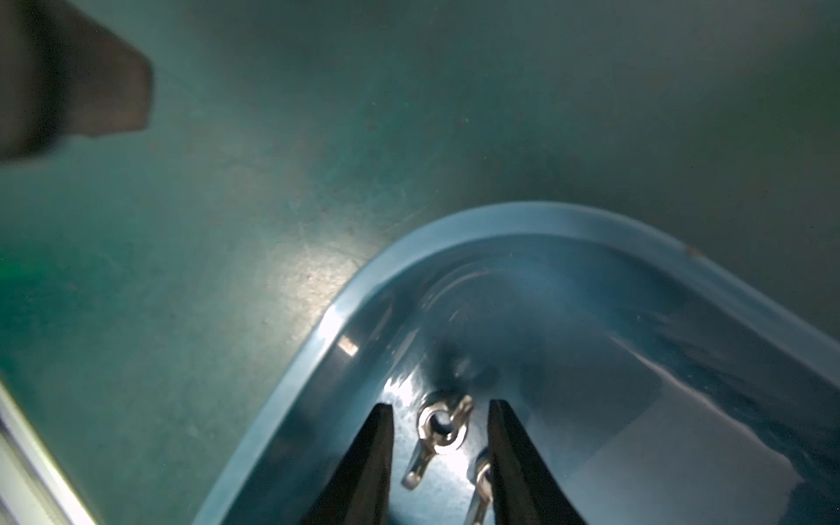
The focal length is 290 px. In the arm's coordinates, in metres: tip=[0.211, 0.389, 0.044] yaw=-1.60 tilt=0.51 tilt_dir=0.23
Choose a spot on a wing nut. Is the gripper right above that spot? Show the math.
Wing nut: pixel (439, 427)
Spot straight below the gripper: (441, 391)
Gap right in the image ≈ -0.001 m
Gap up in the image ≈ -0.014 m
Image right, in the arm's axes = (cos(yaw), sin(yaw)) = (cos(-1.60), sin(-1.60)) = (-0.029, -1.000)
Image up, in the arm's axes = (-sin(yaw), cos(yaw)) = (1.000, -0.029)
Move = gap right × image right + gap up × image up = -0.001 × (-0.029, -1.000) + (-0.014) × (1.000, -0.029) = (-0.014, 0.001) m
Goal = tip + move = (0.211, 0.389) + (-0.014, 0.001) = (0.197, 0.390) m
Distance to move = √((-0.014)² + 0.001²) = 0.014 m
Lined up (within 0.02 m)? 0.014 < 0.02, so yes
